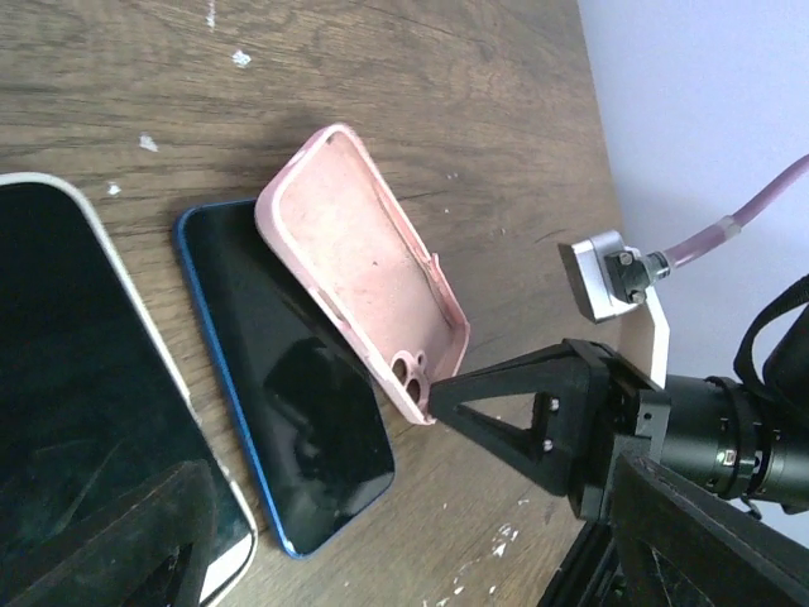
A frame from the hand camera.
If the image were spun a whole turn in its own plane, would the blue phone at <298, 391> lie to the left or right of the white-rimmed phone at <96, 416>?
Right.
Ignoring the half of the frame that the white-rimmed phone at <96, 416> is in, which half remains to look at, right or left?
Right.
